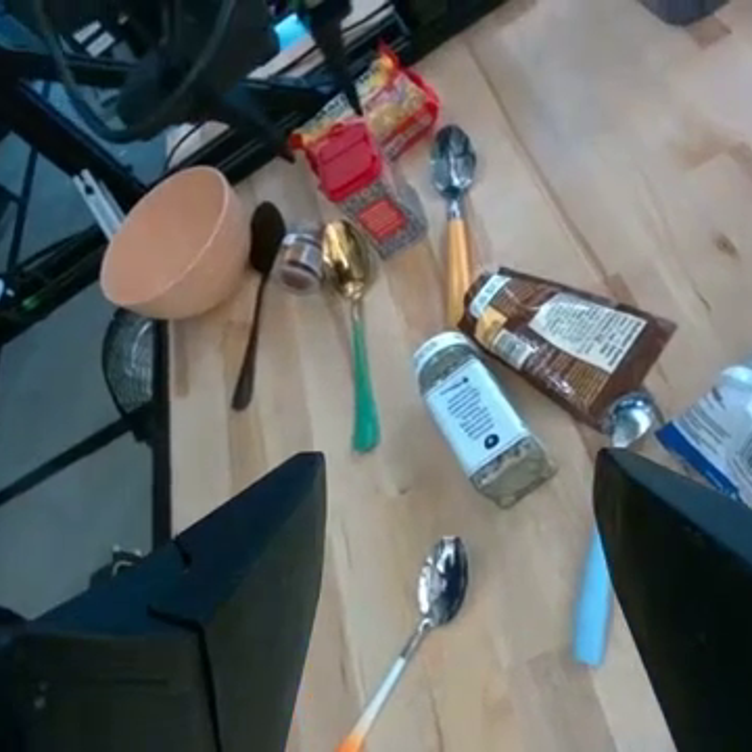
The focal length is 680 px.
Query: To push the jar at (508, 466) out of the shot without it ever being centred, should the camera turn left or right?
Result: left
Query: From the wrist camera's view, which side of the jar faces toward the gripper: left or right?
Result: left
